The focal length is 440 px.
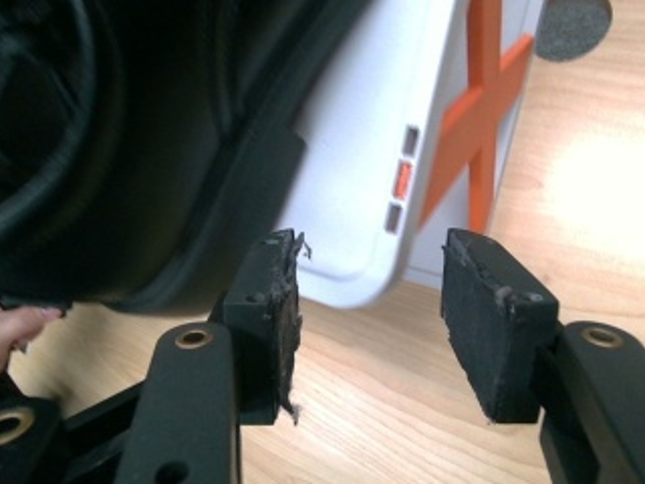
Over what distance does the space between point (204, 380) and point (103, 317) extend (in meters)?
0.508

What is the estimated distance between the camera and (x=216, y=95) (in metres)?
0.141

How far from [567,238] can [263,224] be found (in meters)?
0.205

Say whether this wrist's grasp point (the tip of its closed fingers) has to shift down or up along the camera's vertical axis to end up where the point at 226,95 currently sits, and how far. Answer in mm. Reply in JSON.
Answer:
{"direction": "up", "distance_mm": 54}

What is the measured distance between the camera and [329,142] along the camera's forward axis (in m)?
0.170

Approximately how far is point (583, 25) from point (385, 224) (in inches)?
9.23

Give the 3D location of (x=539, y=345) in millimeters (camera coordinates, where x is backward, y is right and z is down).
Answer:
(-70, 36, 17)

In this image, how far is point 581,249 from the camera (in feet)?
0.886

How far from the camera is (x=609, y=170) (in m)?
0.264

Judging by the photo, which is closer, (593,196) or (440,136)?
(440,136)

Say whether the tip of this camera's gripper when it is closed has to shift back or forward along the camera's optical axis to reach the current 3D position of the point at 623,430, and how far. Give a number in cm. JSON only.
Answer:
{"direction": "back", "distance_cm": 6.2}

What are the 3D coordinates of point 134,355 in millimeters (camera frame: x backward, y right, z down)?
(-478, -203, 123)

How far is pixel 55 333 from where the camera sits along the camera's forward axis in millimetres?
558

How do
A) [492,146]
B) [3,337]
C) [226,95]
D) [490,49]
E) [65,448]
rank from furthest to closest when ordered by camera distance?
1. [3,337]
2. [492,146]
3. [490,49]
4. [226,95]
5. [65,448]

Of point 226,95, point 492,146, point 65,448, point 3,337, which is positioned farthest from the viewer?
point 3,337

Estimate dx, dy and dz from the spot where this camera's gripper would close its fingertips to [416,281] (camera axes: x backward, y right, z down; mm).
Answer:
(-200, 55, 22)

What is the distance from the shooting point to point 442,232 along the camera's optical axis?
0.304m

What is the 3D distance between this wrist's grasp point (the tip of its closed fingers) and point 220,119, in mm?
74

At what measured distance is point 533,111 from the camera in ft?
0.947

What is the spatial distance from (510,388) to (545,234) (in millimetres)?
238

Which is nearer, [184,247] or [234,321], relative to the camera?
[234,321]

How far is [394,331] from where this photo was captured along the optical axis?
330 millimetres

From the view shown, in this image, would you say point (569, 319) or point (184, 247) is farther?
point (569, 319)

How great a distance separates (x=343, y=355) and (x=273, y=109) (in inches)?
9.57

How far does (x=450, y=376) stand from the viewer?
30.8 centimetres

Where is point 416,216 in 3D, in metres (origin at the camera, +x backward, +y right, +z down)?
(-0.156, 0.034, -0.009)
